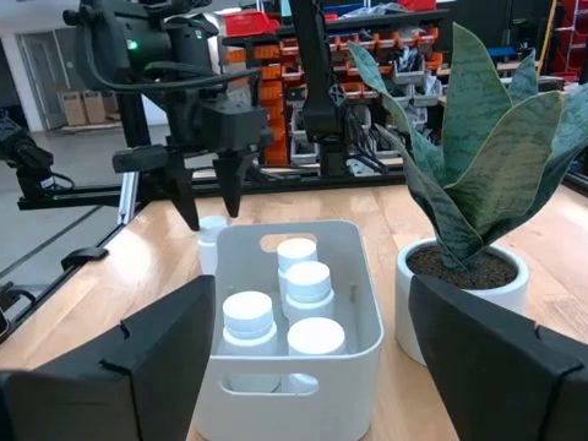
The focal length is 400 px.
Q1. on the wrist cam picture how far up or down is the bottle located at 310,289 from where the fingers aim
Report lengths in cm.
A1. 10.2 down

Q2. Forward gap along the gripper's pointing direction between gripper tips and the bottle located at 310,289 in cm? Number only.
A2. 17.6

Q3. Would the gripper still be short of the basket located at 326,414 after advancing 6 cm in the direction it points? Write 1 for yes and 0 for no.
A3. 1

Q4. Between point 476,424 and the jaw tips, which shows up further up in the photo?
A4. the jaw tips

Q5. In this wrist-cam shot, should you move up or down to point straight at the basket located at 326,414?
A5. down

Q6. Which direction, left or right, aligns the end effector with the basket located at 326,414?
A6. right

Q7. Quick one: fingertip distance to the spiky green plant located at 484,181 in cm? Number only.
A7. 17.6

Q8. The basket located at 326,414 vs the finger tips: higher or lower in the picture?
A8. lower

